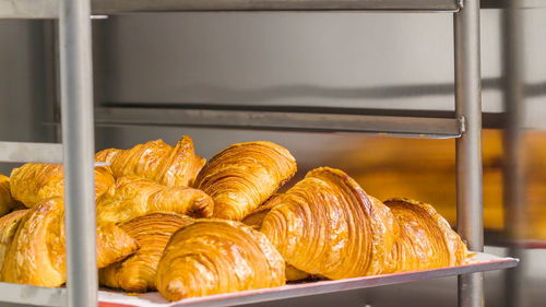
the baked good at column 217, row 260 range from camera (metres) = 1.19
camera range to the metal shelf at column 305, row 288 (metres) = 1.23
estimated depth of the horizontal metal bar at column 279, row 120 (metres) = 1.57
